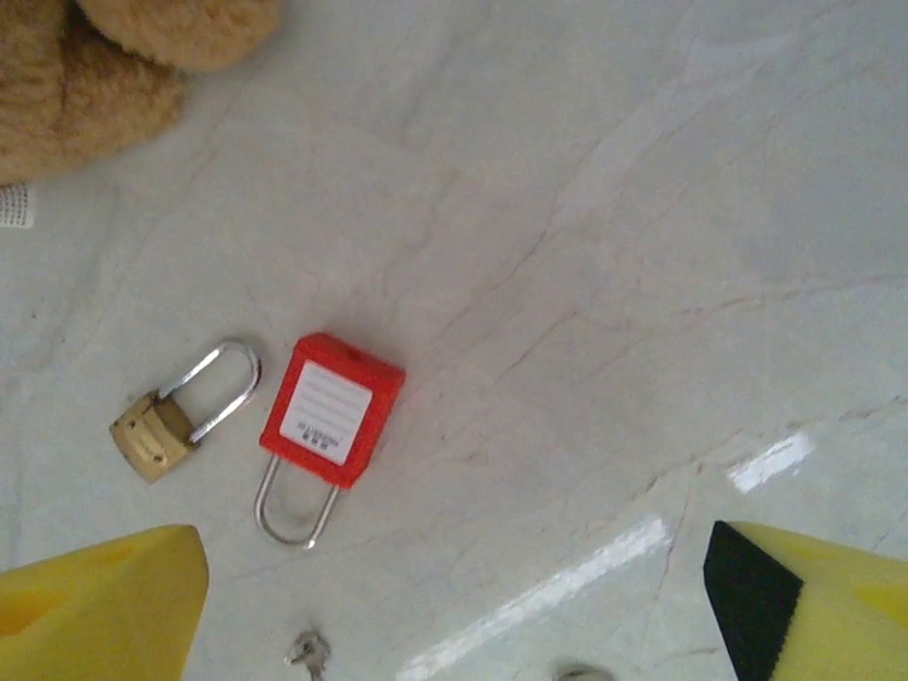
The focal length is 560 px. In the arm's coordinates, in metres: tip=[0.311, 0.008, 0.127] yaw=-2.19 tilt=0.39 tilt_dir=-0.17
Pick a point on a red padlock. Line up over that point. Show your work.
Red padlock: at (338, 390)
Spot straight below the gripper: (509, 403)
Gap right in the image ~ -0.058 m
Gap up in the image ~ 0.008 m
Image right, in the arm's axes = (cos(yaw), sin(yaw)) = (cos(-2.19), sin(-2.19)) = (-0.580, -0.814)
Image up, in the arm's axes = (-sin(yaw), cos(yaw)) = (0.814, -0.580)
Move = gap right * image right + gap up * image up = -0.058 * (-0.580, -0.814) + 0.008 * (0.814, -0.580) = (0.040, 0.043) m
Target = tip + move = (0.311, 0.008) + (0.040, 0.043) = (0.351, 0.051) m
Distance to move = sqrt(0.040**2 + 0.043**2) = 0.059 m
Already lined up (within 0.02 m)? 0.059 >= 0.02, so no
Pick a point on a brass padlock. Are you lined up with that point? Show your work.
Brass padlock: at (156, 436)
Spot straight below the gripper: (509, 403)
Gap right in the image ~ -0.139 m
Gap up in the image ~ -0.015 m
Image right, in the arm's axes = (cos(yaw), sin(yaw)) = (cos(-2.19), sin(-2.19)) = (-0.580, -0.814)
Image up, in the arm's axes = (-sin(yaw), cos(yaw)) = (0.814, -0.580)
Move = gap right * image right + gap up * image up = -0.139 * (-0.580, -0.814) + (-0.015) * (0.814, -0.580) = (0.068, 0.122) m
Target = tip + move = (0.311, 0.008) + (0.068, 0.122) = (0.379, 0.130) m
Distance to move = sqrt(0.068**2 + 0.122**2) = 0.140 m
Lined up (within 0.02 m)? 0.140 >= 0.02, so no
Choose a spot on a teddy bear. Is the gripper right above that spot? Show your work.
Teddy bear: at (92, 70)
Spot straight below the gripper: (509, 403)
Gap right in the image ~ -0.137 m
Gap up in the image ~ 0.118 m
Image right, in the arm's axes = (cos(yaw), sin(yaw)) = (cos(-2.19), sin(-2.19)) = (-0.580, -0.814)
Image up, in the arm's axes = (-sin(yaw), cos(yaw)) = (0.814, -0.580)
Move = gap right * image right + gap up * image up = -0.137 * (-0.580, -0.814) + 0.118 * (0.814, -0.580) = (0.176, 0.043) m
Target = tip + move = (0.311, 0.008) + (0.176, 0.043) = (0.487, 0.051) m
Distance to move = sqrt(0.176**2 + 0.043**2) = 0.181 m
Lined up (within 0.02 m)? 0.181 >= 0.02, so no
